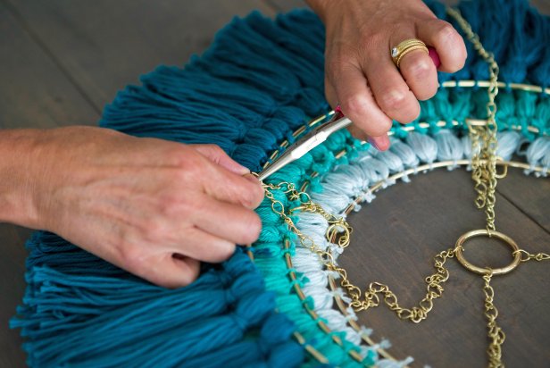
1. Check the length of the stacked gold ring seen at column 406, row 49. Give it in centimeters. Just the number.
2.3
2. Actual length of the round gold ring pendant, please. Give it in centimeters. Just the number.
4.5
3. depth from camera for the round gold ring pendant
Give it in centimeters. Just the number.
71.3
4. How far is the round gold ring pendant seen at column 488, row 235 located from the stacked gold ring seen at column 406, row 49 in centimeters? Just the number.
14.0
